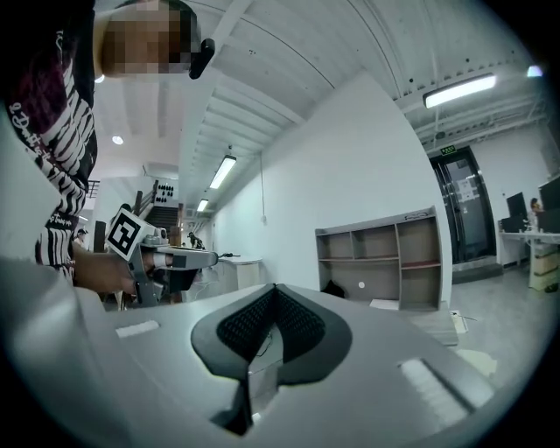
> Hey, which is nearer the camera, the surface at <348, 167> or the surface at <188, 125>? Answer in a sentence.
Between the surface at <348, 167> and the surface at <188, 125>, the one more in the foreground is the surface at <348, 167>.
> Need the camera-distance difference: the surface at <218, 193> minus the surface at <373, 229>. Answer in a sentence.
The additional distance from the camera to the surface at <218, 193>, beyond the surface at <373, 229>, is 2.96 m.
> Taking depth into account, what's the distance between the surface at <348, 167> and the surface at <173, 159>? Answer in a sentence.
The vector from the surface at <348, 167> to the surface at <173, 159> has a length of 4.48 m.
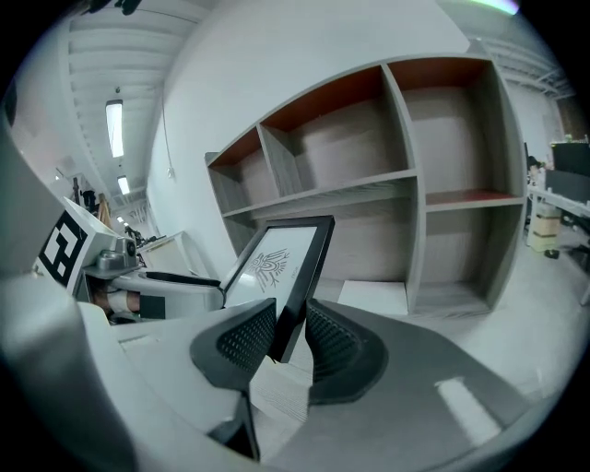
> Hey, which is nearer the camera, the surface at <231, 193> or the surface at <169, 192>? Answer in a sentence.
Between the surface at <231, 193> and the surface at <169, 192>, the one more in the foreground is the surface at <231, 193>.
> Need the camera-distance difference: the surface at <300, 174> minus the surface at <394, 242>. Answer in a sentence.
The additional distance from the camera to the surface at <300, 174>, beyond the surface at <394, 242>, is 0.08 m.
> Taking depth into account, what's the distance between the surface at <241, 263> and the surface at <300, 174>? Answer in a sentence.
The vector from the surface at <241, 263> to the surface at <300, 174> has a length of 0.36 m.
